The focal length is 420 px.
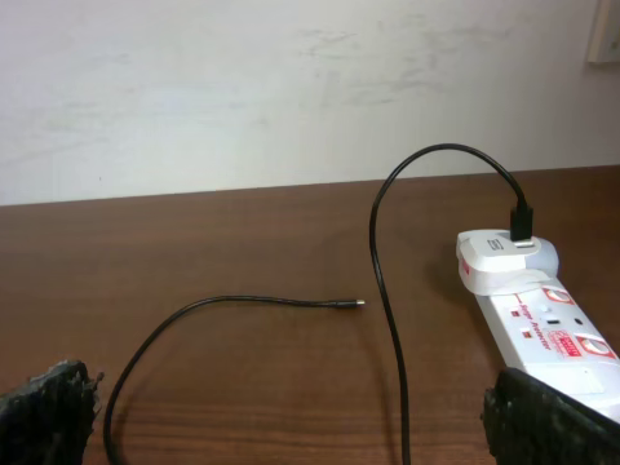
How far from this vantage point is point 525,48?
20.98 inches

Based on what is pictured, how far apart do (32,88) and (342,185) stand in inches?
17.95

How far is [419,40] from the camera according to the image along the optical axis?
530mm

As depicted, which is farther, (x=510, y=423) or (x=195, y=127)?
(x=195, y=127)

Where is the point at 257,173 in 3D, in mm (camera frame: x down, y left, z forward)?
(-87, 78, 622)

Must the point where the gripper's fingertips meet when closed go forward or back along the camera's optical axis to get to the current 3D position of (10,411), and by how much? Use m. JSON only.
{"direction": "back", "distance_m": 0.028}

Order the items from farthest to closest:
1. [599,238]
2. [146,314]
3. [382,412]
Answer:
[599,238]
[146,314]
[382,412]

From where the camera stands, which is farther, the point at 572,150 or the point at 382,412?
the point at 572,150

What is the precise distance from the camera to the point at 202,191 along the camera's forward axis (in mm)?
638

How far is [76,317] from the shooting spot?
0.397m

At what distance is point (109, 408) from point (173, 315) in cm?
10.2

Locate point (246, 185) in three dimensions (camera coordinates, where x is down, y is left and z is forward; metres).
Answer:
(-0.071, 0.097, 0.632)

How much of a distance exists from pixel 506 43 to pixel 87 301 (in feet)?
1.888

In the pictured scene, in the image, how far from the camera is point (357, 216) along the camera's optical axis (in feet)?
1.734

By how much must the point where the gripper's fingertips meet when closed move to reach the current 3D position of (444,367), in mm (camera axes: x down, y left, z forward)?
(65, -103, 217)

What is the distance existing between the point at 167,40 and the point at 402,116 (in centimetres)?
32.7

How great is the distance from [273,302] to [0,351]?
0.809 feet

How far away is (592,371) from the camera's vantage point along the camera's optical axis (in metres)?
0.268

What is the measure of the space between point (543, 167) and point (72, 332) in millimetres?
629

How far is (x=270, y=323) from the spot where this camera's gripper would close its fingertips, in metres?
0.279

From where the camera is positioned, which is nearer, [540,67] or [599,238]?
[599,238]

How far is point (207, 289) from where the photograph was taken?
0.419 meters

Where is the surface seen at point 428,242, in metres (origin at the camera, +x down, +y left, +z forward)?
(0.011, -0.129, 0.464)

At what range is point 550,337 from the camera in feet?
0.965

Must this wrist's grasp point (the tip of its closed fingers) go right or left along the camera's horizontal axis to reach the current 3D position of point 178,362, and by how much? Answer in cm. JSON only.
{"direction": "left", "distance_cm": 10.3}

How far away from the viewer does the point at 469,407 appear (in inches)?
11.08

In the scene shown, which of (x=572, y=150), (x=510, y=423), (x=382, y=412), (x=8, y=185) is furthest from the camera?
(x=8, y=185)
